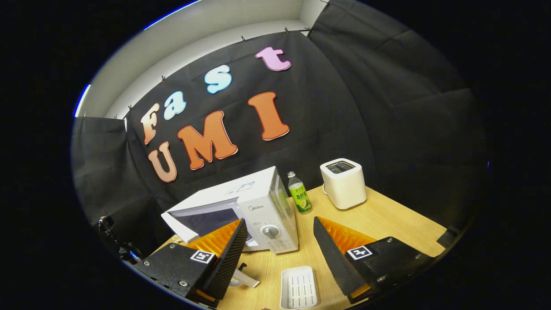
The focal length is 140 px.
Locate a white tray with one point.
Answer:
(298, 288)

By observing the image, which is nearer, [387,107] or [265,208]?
[265,208]

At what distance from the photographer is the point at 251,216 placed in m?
0.307

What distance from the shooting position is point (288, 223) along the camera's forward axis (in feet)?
1.120

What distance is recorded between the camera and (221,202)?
1.123 ft

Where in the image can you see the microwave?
(258, 207)

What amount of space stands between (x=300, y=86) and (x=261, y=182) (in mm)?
734

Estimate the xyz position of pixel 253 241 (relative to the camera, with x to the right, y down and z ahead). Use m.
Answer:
(-0.076, 0.331, 0.391)

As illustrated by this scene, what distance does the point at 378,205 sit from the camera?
37.7 cm

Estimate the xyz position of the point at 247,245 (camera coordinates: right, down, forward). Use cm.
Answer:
(-9.6, 34.4, 37.5)

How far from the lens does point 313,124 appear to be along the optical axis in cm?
80.6

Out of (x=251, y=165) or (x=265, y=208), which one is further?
(x=251, y=165)

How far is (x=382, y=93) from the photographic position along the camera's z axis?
0.525 meters

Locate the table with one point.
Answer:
[389,216]

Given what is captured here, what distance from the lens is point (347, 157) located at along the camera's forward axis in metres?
0.798

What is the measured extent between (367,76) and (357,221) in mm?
841

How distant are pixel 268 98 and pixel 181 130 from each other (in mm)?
643

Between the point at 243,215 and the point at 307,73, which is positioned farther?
the point at 307,73

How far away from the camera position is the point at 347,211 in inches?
17.24

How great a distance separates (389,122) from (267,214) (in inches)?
30.70
